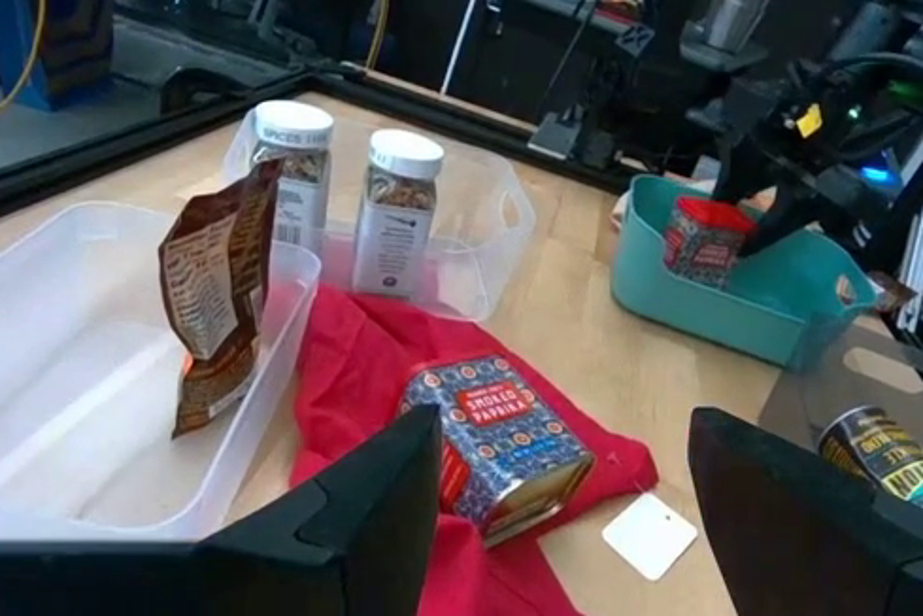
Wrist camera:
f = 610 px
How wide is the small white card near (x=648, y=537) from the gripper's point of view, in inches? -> 1.4 inches
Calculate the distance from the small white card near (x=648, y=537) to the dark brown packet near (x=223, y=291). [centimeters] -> 24.4 centimeters
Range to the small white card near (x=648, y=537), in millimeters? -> 319 millimeters
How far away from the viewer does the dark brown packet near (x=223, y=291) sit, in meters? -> 0.280 meters
